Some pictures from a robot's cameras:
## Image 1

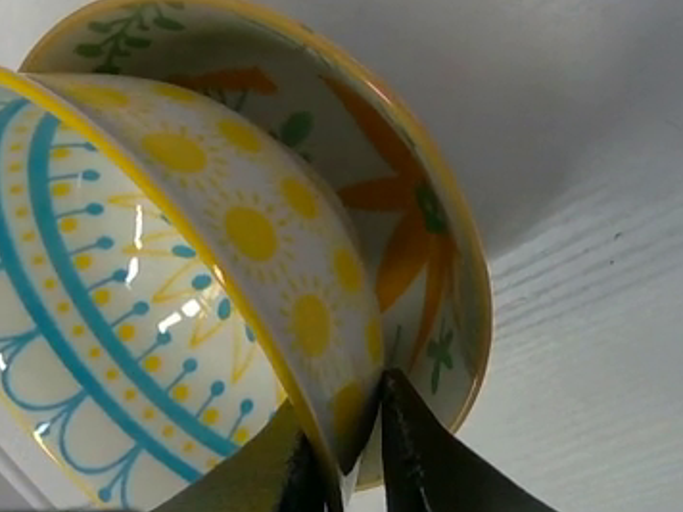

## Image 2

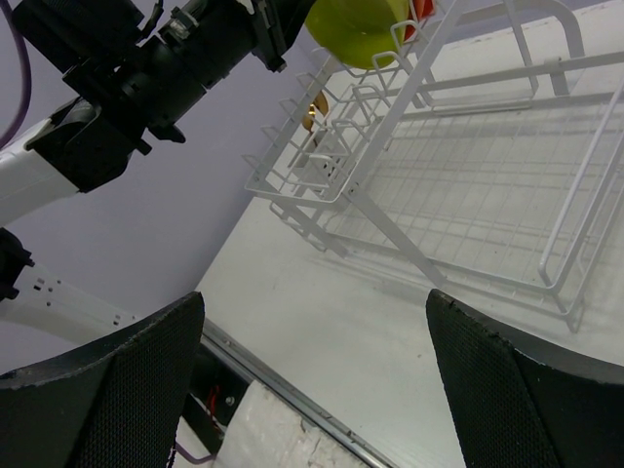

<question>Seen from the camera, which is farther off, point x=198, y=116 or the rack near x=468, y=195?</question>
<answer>Probably point x=198, y=116.</answer>
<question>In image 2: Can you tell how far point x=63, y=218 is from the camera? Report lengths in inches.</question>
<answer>Around 29.0 in.</answer>
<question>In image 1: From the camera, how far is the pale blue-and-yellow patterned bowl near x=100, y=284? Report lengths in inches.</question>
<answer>The pale blue-and-yellow patterned bowl near x=100, y=284 sits about 7.4 in away.</answer>
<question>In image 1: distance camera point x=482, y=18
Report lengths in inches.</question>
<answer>Approximately 6.6 in.</answer>
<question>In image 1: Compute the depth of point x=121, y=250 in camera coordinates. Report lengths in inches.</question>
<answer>7.4 in from the camera.</answer>
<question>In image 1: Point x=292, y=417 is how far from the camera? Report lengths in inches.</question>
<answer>Depth: 4.4 in.</answer>
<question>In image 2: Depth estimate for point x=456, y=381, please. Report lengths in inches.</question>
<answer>4.5 in, roughly.</answer>
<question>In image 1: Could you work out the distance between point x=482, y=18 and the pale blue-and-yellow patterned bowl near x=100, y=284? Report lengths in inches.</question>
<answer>That's roughly 4.3 in.</answer>
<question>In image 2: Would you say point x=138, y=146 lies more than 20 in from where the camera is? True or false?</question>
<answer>False</answer>
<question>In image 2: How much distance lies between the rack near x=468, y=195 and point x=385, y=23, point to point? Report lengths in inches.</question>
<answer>About 10.0 in apart.</answer>
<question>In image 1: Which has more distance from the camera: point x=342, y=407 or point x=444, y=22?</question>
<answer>I'd go with point x=444, y=22.</answer>
